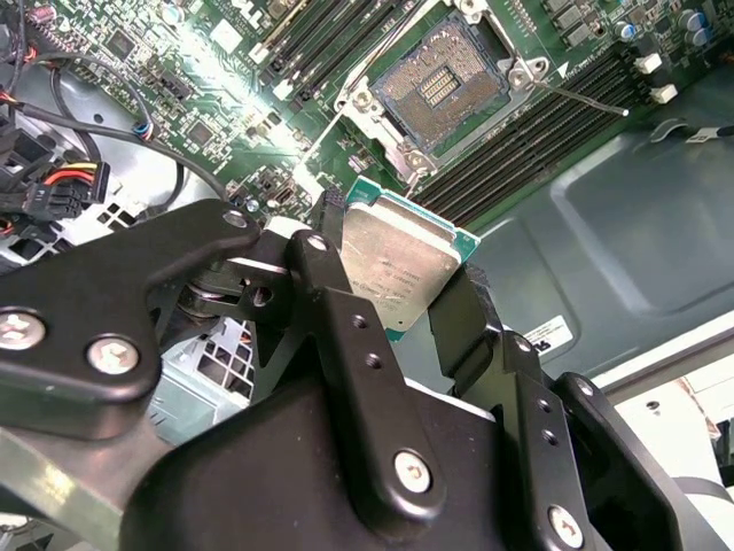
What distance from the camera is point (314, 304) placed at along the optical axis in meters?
0.094

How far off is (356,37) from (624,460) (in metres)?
0.222

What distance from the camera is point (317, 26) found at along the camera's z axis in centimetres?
23.2

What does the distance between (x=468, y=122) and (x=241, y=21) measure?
0.133 meters

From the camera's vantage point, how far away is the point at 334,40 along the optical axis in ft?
0.773

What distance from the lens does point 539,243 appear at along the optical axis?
0.835ft

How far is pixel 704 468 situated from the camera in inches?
15.43

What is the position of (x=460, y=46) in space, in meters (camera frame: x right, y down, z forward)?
(0.050, -0.118, 0.236)

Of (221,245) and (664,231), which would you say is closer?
(221,245)

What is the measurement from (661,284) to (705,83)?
13.3 cm

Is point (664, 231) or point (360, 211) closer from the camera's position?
point (360, 211)

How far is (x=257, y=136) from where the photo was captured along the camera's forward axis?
0.268m

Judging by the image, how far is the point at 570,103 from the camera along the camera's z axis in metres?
0.253

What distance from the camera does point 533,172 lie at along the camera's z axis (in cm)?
27.6

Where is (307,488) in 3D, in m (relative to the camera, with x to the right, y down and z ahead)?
(-0.008, 0.030, 0.062)

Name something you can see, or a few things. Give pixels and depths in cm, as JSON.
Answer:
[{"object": "cpu", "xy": [404, 274], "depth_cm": 15.5}]

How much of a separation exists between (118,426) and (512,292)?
0.708ft

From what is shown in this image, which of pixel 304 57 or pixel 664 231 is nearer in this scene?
pixel 664 231
